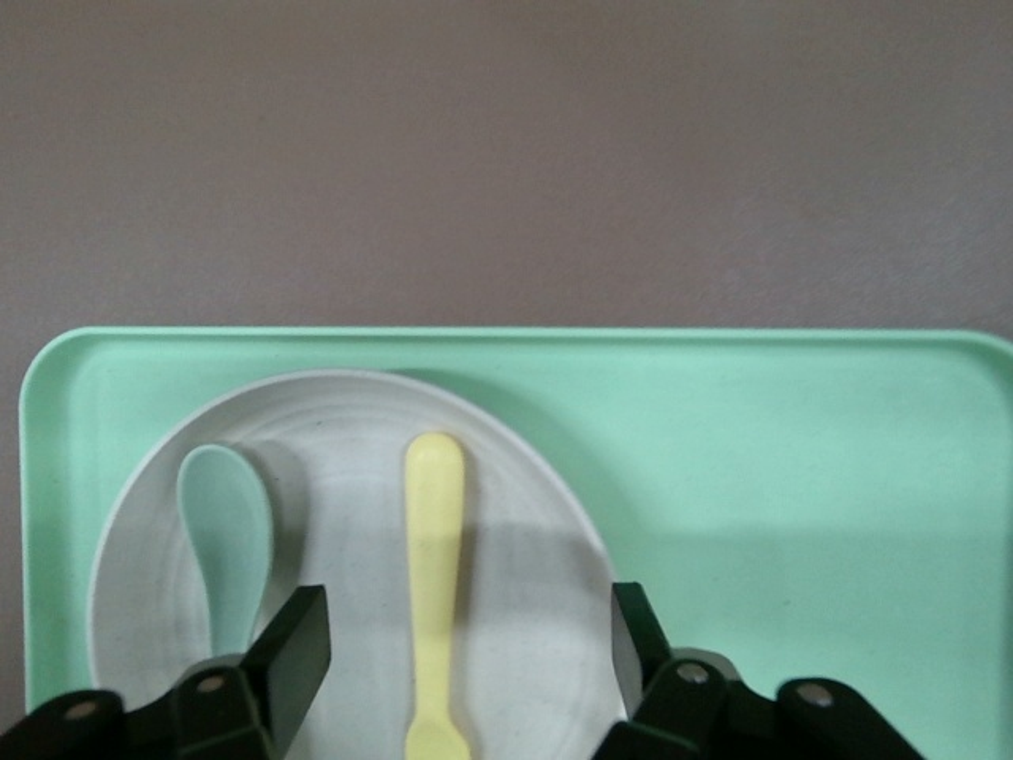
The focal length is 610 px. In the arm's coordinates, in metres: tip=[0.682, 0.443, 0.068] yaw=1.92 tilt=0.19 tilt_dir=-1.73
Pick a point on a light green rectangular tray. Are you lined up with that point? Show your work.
Light green rectangular tray: pixel (800, 490)
Where the gripper would land: (508, 539)
Gap right in the picture ~ 0.104 m
Gap up in the picture ~ 0.019 m
Picture right, in the arm's axes = (cos(yaw), sin(yaw)) = (cos(1.92), sin(1.92)) = (-0.342, 0.940)
Picture up, in the arm's axes = (-sin(yaw), cos(yaw)) = (-0.940, -0.342)
Move = gap right * picture right + gap up * picture up = 0.104 * (-0.342, 0.940) + 0.019 * (-0.940, -0.342) = (-0.053, 0.091) m
Goal = tip + move = (0.682, 0.443) + (-0.053, 0.091) = (0.629, 0.534) m
Length of the move = sqrt((-0.053)**2 + 0.091**2) = 0.105 m
Lined up (within 0.02 m)? 0.105 >= 0.02, so no
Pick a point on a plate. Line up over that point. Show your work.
Plate: pixel (325, 434)
Where the gripper would land: (508, 539)
Gap right in the picture ~ -0.070 m
Gap up in the picture ~ 0.038 m
Picture right, in the arm's axes = (cos(yaw), sin(yaw)) = (cos(1.92), sin(1.92)) = (-0.342, 0.940)
Picture up, in the arm's axes = (-sin(yaw), cos(yaw)) = (-0.940, -0.342)
Move = gap right * picture right + gap up * picture up = -0.070 * (-0.342, 0.940) + 0.038 * (-0.940, -0.342) = (-0.012, -0.079) m
Goal = tip + move = (0.682, 0.443) + (-0.012, -0.079) = (0.670, 0.364) m
Length of the move = sqrt((-0.012)**2 + (-0.079)**2) = 0.080 m
Lined up to begin with (within 0.02 m)? 0.080 >= 0.02, so no
